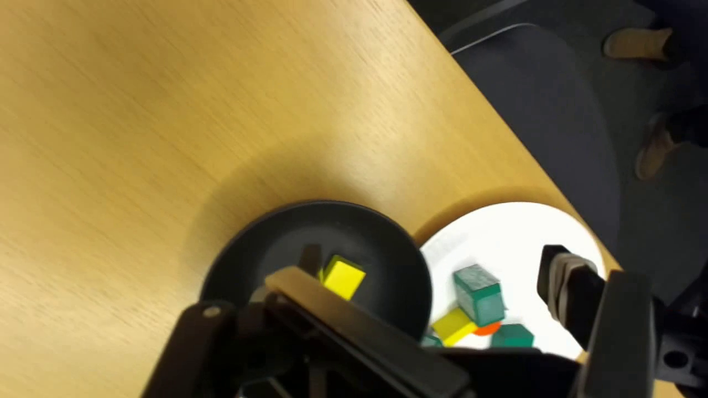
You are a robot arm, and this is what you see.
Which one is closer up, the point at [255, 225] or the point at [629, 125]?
point at [255, 225]
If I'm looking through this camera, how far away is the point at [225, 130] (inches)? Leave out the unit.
12.2
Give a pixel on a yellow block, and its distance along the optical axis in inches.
[345, 278], 13.1 inches
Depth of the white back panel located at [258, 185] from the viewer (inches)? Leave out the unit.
not in the image
